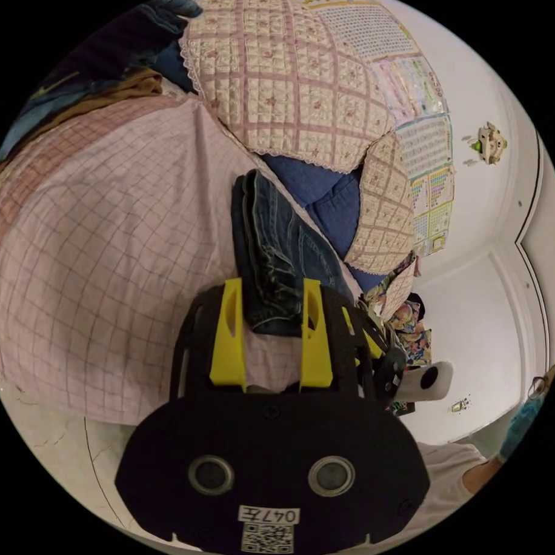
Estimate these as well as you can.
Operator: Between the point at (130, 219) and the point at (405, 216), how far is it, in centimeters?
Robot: 234.3cm
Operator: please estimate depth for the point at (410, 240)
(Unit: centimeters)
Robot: 198.8cm
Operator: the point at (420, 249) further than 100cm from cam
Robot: yes
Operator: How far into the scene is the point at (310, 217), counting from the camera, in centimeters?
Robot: 147.1cm
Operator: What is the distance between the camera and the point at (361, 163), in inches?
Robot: 46.9in
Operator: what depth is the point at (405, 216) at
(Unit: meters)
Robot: 1.611m
